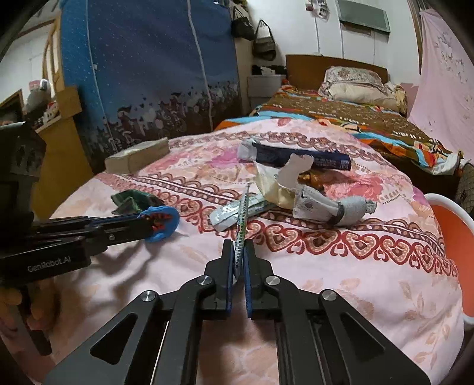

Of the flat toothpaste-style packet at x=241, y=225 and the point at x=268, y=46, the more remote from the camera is the point at x=268, y=46.
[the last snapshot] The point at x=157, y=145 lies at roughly 13.5 inches from the camera.
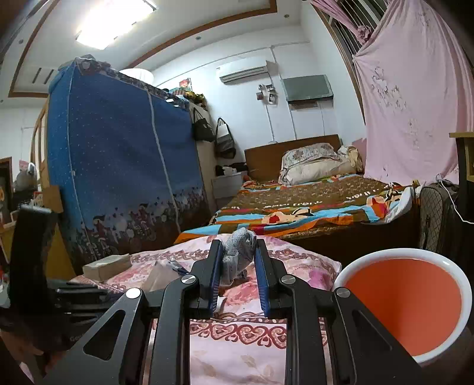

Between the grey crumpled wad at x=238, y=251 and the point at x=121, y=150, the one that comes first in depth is the grey crumpled wad at x=238, y=251.
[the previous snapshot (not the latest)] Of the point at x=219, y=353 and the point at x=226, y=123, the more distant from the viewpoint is the point at x=226, y=123.
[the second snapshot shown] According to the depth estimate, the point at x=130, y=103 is 41.1 inches from the camera.
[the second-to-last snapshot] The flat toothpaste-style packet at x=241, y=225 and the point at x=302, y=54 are 101.9 inches apart.
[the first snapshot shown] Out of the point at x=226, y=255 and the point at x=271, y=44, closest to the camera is the point at x=226, y=255.
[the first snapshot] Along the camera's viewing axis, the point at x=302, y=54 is 66.7 inches out.
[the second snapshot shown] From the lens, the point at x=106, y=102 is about 32.8 inches away.
